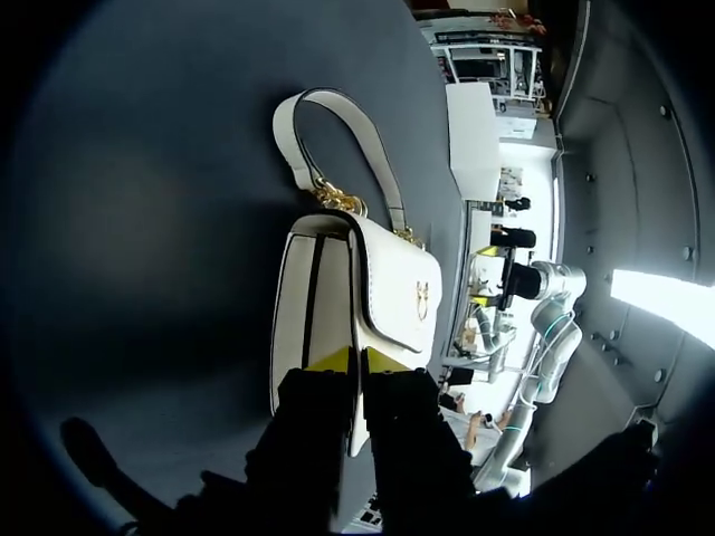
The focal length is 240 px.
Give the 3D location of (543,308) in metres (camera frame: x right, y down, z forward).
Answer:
(0.499, 0.113, 0.481)

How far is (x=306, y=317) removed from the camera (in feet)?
0.427

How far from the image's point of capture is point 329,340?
0.123 meters

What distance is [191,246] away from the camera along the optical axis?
0.087 metres

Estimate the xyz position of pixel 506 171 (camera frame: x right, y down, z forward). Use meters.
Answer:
(3.093, -1.966, 3.895)

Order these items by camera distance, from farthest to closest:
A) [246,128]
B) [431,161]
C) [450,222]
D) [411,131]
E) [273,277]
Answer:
[450,222], [431,161], [411,131], [273,277], [246,128]

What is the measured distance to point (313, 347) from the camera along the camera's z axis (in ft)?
0.414

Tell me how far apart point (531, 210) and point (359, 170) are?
16.485ft

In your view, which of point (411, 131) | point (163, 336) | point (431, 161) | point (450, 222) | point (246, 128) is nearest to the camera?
point (163, 336)

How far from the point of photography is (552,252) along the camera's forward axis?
11.334ft

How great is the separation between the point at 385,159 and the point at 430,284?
0.123 meters

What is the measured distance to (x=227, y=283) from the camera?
0.106 m

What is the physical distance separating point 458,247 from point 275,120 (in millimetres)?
904

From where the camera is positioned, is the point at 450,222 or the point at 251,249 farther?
the point at 450,222

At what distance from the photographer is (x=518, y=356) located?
345.0 cm

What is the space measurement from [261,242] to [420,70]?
472mm

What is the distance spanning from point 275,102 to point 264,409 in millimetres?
197

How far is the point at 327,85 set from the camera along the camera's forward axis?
14.3 centimetres

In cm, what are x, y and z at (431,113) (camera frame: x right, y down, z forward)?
(16.0, -32.8, 41.1)

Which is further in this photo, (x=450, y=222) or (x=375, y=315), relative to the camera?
(x=450, y=222)

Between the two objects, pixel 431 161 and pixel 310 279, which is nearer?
pixel 310 279

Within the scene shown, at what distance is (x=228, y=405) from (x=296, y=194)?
0.448ft

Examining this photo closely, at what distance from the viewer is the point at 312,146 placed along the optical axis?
144 millimetres
